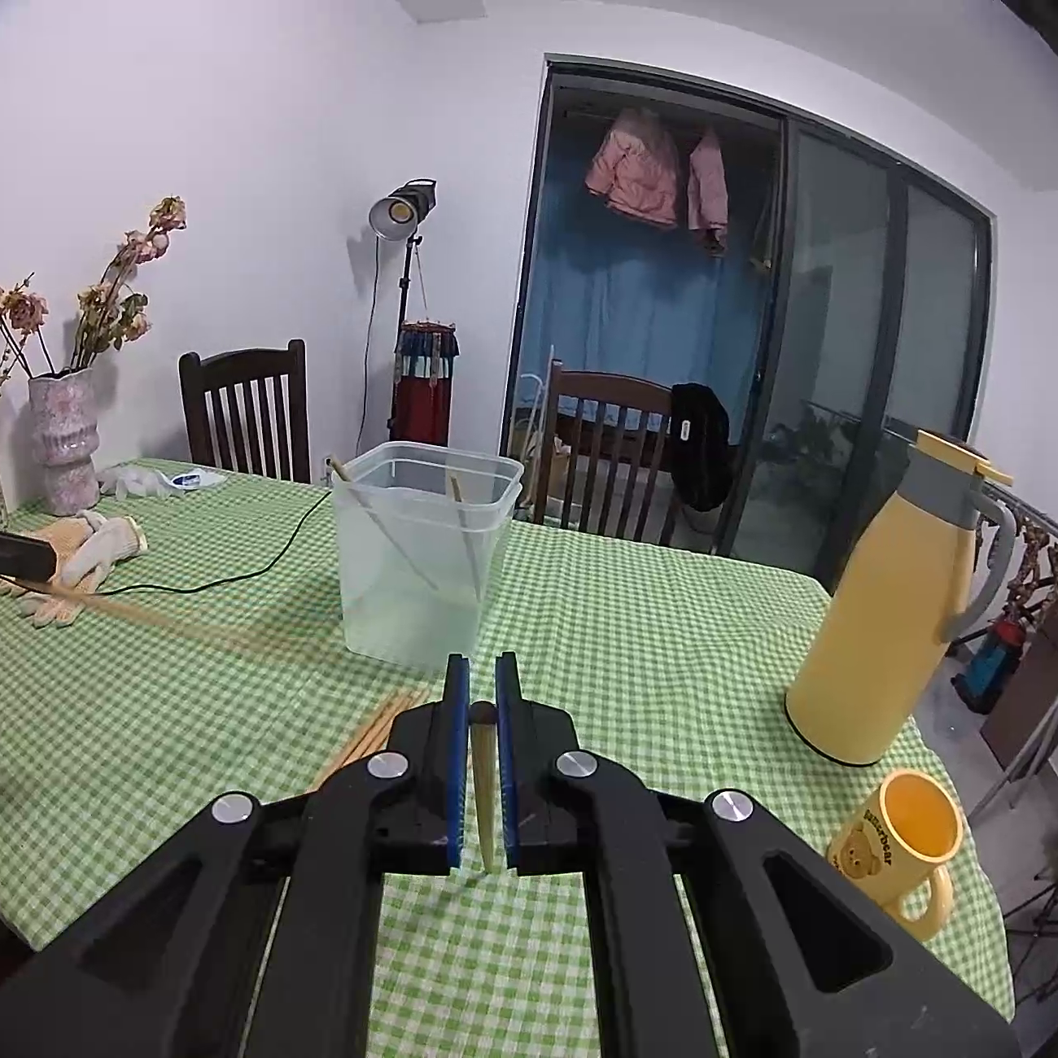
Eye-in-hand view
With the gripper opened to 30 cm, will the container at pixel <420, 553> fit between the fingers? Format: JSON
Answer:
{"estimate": true}
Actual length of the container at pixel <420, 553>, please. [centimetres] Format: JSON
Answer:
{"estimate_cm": 22.1}
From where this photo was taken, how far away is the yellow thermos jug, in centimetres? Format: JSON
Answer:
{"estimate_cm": 31.1}
